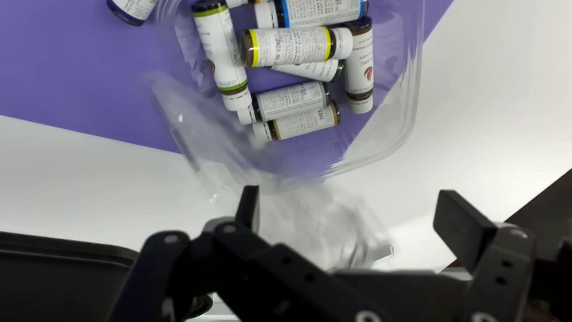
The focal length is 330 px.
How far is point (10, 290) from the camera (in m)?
0.340
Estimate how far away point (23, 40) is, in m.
0.226
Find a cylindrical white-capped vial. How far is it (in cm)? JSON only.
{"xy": [288, 101], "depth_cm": 26.9}
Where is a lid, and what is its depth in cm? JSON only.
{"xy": [344, 37], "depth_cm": 23.2}
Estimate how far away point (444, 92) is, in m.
0.327
